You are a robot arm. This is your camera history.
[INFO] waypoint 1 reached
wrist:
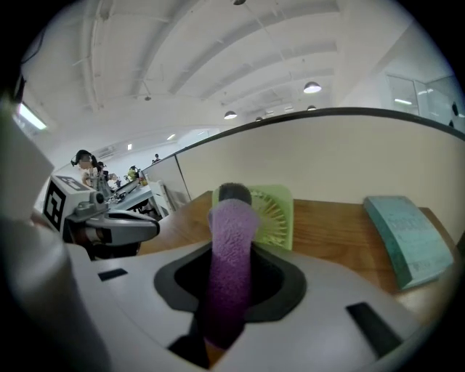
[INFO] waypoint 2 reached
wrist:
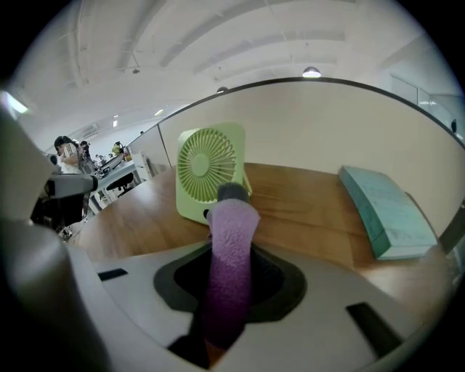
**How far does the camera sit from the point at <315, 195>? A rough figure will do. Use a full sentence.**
The point at <315, 195> appears at a camera distance of 21 centimeters.

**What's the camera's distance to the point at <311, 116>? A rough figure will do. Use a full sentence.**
The photo places the point at <311, 116> at a depth of 23 centimeters.

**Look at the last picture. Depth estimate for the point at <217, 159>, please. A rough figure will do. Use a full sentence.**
The point at <217, 159> sits 15 centimeters from the camera.

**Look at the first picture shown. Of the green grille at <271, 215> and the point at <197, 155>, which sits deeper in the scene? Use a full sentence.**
Looking at the green grille at <271, 215> and the point at <197, 155>, the one further back is the point at <197, 155>.

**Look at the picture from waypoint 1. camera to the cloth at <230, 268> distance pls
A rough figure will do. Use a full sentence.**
The distance between the lens and the cloth at <230, 268> is 7 centimeters.

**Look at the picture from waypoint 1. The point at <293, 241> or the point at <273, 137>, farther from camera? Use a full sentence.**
Between the point at <293, 241> and the point at <273, 137>, the one lying at greater depth is the point at <273, 137>.

